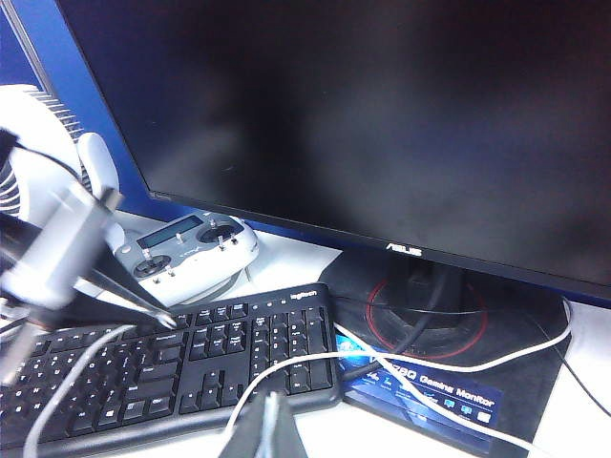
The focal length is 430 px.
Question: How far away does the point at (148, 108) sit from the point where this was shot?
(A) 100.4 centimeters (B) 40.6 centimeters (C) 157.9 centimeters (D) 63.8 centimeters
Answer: (B)

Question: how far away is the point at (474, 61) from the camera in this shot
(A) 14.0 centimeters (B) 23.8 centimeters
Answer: (B)

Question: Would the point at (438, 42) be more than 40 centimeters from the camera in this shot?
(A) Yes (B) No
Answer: (B)

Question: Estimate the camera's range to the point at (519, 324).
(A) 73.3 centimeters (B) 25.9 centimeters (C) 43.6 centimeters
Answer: (C)

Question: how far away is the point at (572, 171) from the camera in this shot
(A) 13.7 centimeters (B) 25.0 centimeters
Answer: (B)

